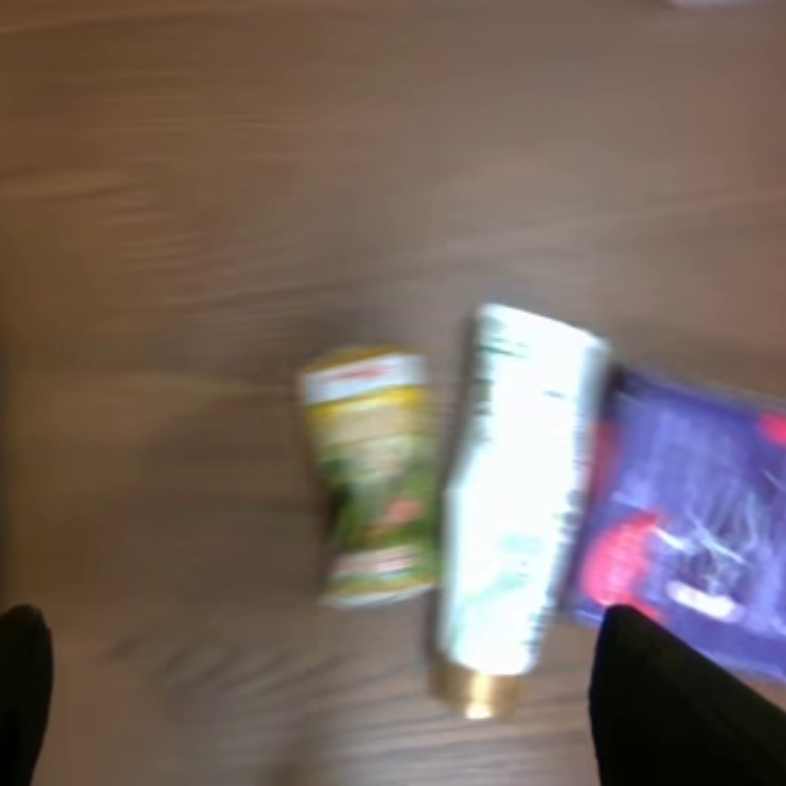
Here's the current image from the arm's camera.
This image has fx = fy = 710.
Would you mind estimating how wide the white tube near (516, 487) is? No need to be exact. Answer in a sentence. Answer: That'd be about 7 cm.
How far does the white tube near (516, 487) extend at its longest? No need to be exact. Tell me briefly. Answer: Around 21 cm long.
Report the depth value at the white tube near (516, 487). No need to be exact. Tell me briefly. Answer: Close to 37 cm.
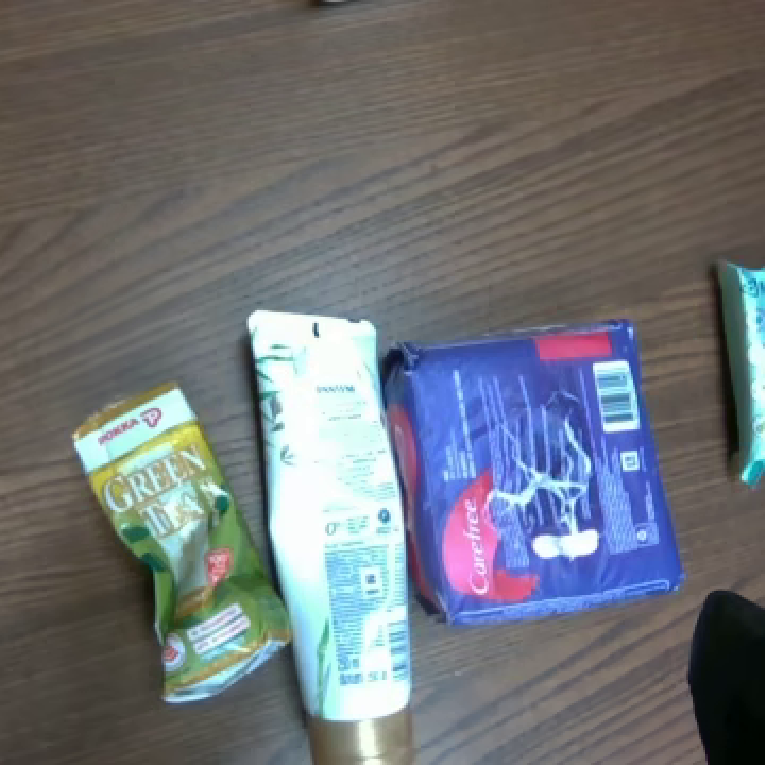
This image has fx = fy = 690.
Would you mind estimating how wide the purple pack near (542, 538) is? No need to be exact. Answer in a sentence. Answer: That'd be about 12 cm.
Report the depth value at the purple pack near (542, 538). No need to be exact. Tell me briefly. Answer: Close to 31 cm.
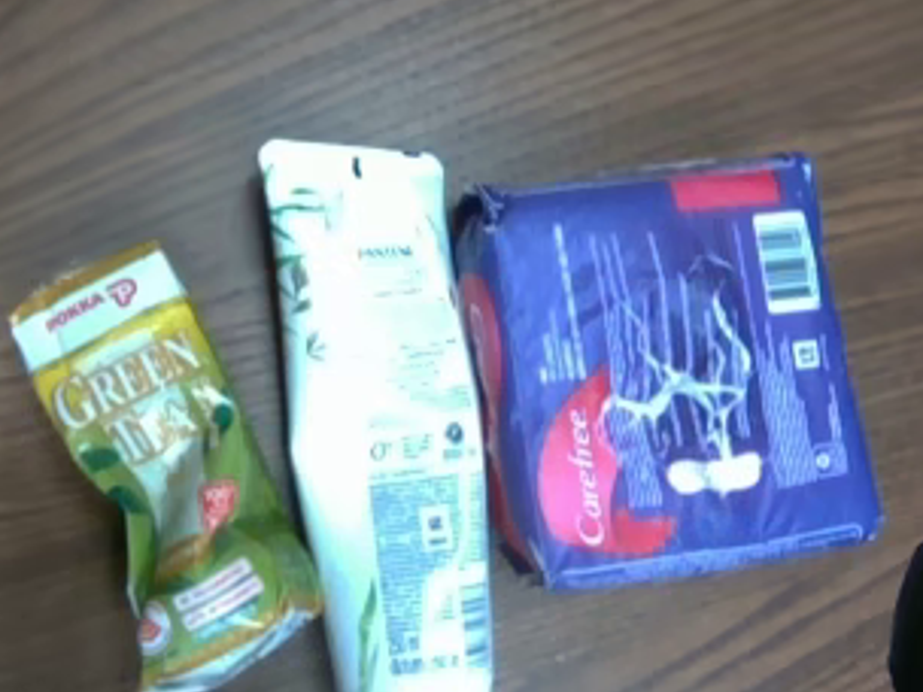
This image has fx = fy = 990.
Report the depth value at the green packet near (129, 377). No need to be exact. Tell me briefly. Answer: Close to 30 cm.
